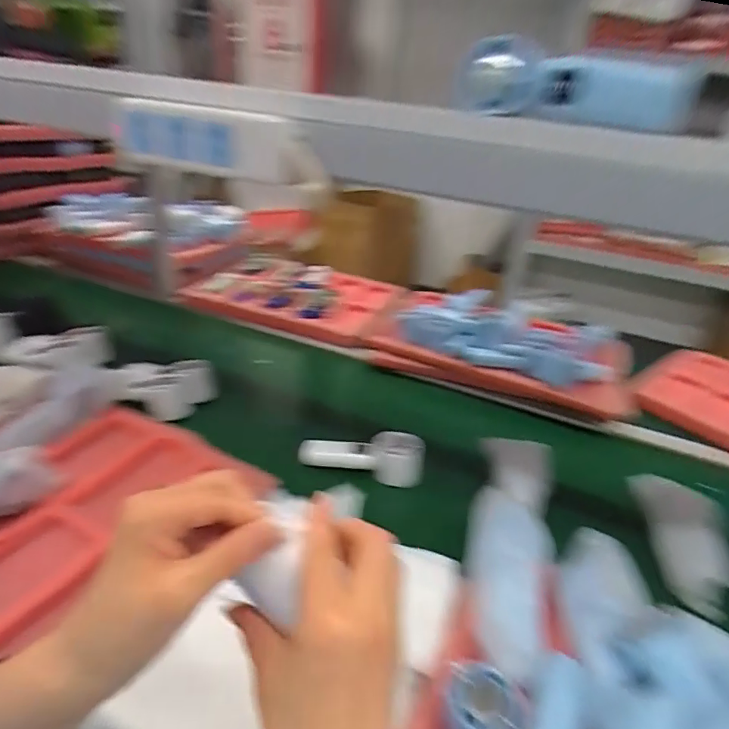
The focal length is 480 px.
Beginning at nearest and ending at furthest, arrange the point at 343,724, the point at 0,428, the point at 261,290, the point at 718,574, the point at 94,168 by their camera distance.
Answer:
the point at 343,724 < the point at 718,574 < the point at 0,428 < the point at 261,290 < the point at 94,168

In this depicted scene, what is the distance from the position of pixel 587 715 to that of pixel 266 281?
1.01 metres

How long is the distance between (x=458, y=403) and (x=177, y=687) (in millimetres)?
622

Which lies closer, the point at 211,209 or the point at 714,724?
the point at 714,724

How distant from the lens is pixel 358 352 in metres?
0.97

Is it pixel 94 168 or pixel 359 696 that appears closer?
pixel 359 696

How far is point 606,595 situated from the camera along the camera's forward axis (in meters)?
0.45

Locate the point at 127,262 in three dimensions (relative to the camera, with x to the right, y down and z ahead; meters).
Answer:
(-0.564, -0.242, 1.136)

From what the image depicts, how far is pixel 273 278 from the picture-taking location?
1173 millimetres

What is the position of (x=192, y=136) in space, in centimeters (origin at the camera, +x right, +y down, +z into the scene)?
(-15.0, -19.9, 41.6)

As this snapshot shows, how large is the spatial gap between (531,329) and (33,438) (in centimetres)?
82.9

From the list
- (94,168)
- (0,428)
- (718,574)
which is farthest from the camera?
(94,168)

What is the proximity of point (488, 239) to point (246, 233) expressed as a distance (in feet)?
4.18

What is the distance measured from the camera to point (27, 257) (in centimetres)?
118.2

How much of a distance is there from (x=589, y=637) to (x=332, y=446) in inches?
14.99

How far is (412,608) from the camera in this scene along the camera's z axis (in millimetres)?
464

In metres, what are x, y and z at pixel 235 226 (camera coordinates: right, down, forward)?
(-0.329, -0.352, 1.218)

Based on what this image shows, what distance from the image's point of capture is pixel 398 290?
1182 millimetres

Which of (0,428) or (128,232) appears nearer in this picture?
(0,428)

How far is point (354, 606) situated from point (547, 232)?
1949 mm

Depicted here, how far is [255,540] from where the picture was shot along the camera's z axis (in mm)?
259

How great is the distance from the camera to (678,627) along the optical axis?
1.352ft

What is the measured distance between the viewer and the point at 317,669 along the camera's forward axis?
0.23 metres
